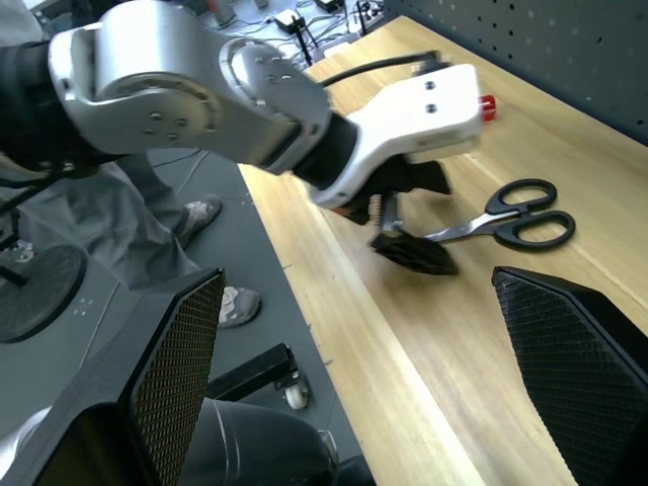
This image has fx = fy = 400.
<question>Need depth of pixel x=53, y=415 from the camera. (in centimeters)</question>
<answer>5.6</answer>
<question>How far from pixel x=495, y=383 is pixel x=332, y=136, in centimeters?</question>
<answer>17.7</answer>
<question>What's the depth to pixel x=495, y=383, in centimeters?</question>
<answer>24.0</answer>
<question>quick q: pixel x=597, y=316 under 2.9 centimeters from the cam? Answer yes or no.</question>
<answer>no</answer>
